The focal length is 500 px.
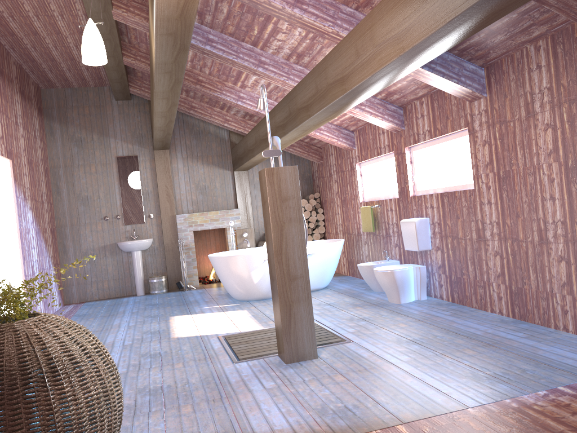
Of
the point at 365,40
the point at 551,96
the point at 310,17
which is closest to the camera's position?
the point at 365,40

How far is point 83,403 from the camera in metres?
2.22

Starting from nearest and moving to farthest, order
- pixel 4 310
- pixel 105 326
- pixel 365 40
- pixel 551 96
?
1. pixel 4 310
2. pixel 365 40
3. pixel 551 96
4. pixel 105 326

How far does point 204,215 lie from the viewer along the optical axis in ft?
28.9

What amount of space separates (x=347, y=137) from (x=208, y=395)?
490 cm

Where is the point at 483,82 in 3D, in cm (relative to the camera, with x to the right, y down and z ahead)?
(171, -118, 439)

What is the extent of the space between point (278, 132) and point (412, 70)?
8.73ft

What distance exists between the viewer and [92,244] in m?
8.52

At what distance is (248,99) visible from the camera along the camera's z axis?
22.9ft

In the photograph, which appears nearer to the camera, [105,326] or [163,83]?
[163,83]

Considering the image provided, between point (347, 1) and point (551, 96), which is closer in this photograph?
point (551, 96)

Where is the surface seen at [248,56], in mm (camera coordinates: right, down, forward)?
(-433, -1745, 5441)

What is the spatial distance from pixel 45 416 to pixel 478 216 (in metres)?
3.91

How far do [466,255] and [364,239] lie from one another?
256 centimetres

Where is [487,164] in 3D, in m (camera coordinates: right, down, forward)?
(1.79, -0.47, 4.48)

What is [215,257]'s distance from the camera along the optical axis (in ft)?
21.7

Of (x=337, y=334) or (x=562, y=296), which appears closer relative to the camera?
(x=562, y=296)

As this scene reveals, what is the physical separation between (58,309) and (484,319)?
251 inches

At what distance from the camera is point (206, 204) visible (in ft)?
29.6

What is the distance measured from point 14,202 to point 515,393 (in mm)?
5906

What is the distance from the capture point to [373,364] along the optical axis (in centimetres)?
352

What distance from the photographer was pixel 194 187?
898cm

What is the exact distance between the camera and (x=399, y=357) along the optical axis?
3614 mm
